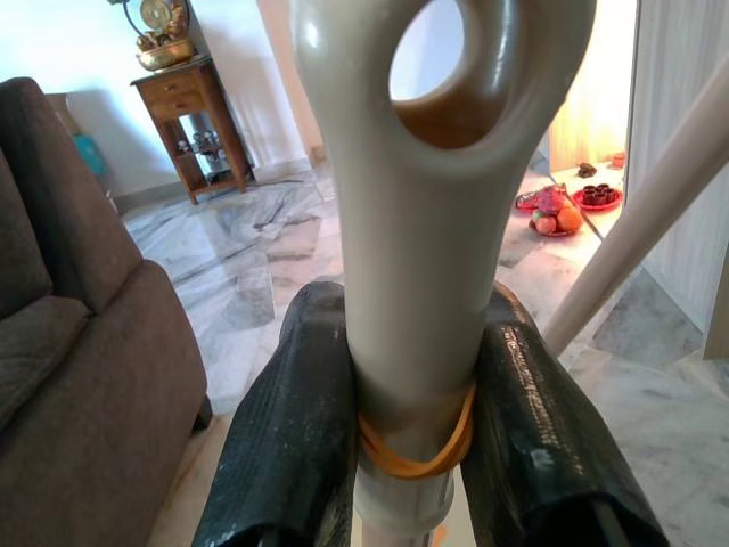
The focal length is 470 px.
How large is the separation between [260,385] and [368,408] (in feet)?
0.06

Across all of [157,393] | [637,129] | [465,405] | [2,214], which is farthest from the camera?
[637,129]

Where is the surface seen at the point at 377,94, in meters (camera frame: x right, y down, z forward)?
(0.001, -0.024, 0.062)

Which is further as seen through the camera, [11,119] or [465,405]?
[11,119]

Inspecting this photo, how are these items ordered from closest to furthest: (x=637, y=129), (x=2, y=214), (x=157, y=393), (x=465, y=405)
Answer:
(x=465, y=405) < (x=2, y=214) < (x=157, y=393) < (x=637, y=129)

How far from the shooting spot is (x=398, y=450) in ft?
0.25

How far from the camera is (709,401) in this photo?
90.8 cm

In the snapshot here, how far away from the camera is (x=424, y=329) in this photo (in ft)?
0.20

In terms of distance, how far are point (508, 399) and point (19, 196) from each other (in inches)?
37.61

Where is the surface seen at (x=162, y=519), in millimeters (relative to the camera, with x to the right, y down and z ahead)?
(-444, 528, 985)

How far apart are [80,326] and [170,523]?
1.566 ft

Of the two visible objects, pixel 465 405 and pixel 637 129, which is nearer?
pixel 465 405

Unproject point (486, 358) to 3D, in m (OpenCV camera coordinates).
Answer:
(0.017, 0.013, 0.069)

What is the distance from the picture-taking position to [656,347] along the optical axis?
3.456 ft

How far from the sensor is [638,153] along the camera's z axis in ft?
3.71

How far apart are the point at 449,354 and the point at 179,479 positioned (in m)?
1.20

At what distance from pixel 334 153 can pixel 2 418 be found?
846 mm

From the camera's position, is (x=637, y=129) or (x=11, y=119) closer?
(x=11, y=119)

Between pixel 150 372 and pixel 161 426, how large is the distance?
0.11 m

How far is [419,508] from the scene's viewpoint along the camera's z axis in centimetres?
9.0

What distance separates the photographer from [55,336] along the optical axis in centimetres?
76.2

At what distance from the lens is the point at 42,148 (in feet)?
2.66

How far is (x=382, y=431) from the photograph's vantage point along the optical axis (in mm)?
73
